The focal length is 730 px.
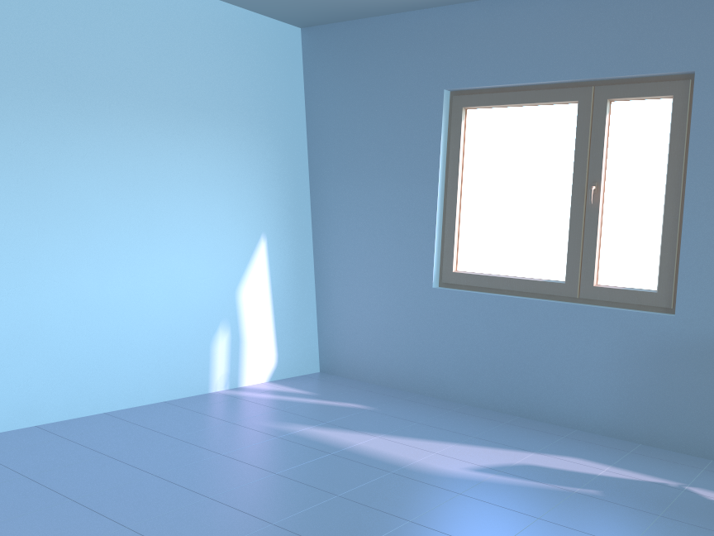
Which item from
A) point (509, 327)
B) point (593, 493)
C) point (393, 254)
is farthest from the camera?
point (393, 254)

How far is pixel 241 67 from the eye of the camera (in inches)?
192

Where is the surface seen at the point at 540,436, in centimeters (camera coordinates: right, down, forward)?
(101, 92, 404)

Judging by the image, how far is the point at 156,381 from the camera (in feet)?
14.0

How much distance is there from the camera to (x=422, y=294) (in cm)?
480

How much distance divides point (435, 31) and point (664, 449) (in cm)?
282

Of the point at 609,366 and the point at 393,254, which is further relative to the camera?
the point at 393,254

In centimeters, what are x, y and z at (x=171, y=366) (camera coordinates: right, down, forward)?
(-110, 58, 434)

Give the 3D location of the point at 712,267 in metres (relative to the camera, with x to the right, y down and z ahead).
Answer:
(1.80, 0.00, 3.75)

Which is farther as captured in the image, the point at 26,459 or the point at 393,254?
the point at 393,254

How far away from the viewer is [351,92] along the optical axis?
511cm

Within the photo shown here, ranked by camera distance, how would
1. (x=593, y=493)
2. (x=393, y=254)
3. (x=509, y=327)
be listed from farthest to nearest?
(x=393, y=254)
(x=509, y=327)
(x=593, y=493)

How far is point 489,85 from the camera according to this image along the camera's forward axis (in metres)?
4.47

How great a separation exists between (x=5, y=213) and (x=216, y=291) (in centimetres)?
140

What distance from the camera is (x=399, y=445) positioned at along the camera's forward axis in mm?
3740

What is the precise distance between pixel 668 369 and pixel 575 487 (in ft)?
3.32

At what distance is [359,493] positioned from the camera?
121 inches

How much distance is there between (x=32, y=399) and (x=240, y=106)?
7.39 feet

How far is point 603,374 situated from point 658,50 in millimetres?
1758

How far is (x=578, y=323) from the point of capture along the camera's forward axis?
4.18 meters

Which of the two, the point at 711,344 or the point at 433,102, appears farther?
the point at 433,102

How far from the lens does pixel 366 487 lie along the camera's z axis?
3136mm

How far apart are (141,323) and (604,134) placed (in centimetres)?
282
